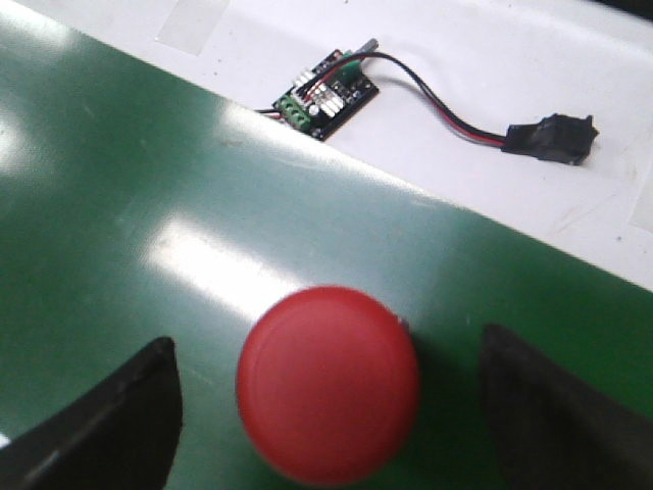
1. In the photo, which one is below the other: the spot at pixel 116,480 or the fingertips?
The spot at pixel 116,480.
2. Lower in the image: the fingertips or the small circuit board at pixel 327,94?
The fingertips.
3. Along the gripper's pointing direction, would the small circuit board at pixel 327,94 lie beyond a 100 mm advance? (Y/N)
Y
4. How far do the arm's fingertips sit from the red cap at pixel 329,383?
About 13 mm.
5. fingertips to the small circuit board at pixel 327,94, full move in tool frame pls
Left 2 mm, up 46 mm, forward 180 mm.
